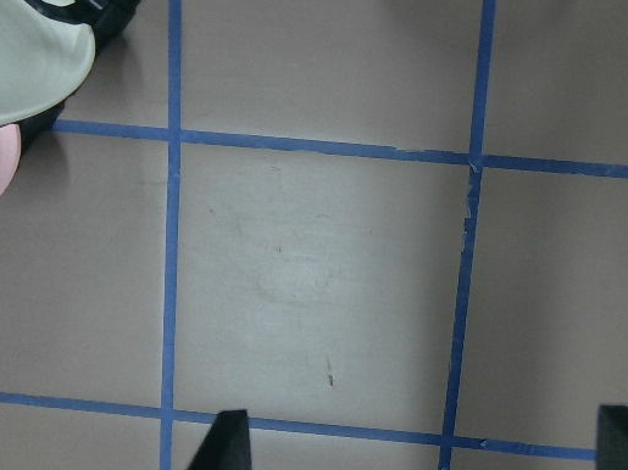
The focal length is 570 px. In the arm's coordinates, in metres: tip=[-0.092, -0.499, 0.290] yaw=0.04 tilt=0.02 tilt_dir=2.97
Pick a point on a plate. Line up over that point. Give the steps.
Plate: pixel (37, 57)
Spot straight below the gripper: (402, 248)
Offset right in the picture ≈ -0.256 m
Offset up in the picture ≈ 0.150 m
Picture right, in the arm's axes = (cos(yaw), sin(yaw)) = (cos(0.04), sin(0.04)) = (0.999, 0.040)
Picture up, in the arm's axes = (-sin(yaw), cos(yaw)) = (-0.040, 0.999)
Move = offset right · picture right + offset up · picture up = -0.256 · (0.999, 0.040) + 0.150 · (-0.040, 0.999) = (-0.262, 0.140) m
Goal = tip + move = (-0.092, -0.499) + (-0.262, 0.140) = (-0.354, -0.359) m
Distance to move = √((-0.262)² + 0.140²) = 0.297 m
Lined up already (within 0.02 m)? 0.297 ≥ 0.02, so no
